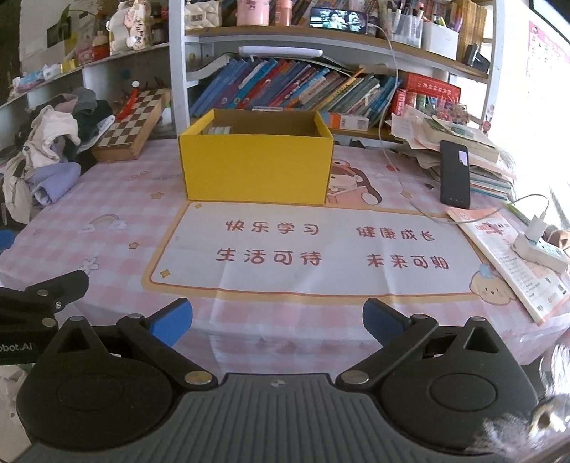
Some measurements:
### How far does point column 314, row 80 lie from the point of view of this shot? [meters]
Approximately 0.670 m.

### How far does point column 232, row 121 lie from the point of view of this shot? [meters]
Approximately 0.546 m.

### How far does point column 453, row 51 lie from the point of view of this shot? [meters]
Approximately 0.479 m.

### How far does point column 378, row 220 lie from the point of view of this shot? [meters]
Approximately 0.410 m.

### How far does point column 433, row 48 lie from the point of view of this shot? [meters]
Approximately 0.490 m.

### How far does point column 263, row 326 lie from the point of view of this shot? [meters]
Approximately 0.258 m.

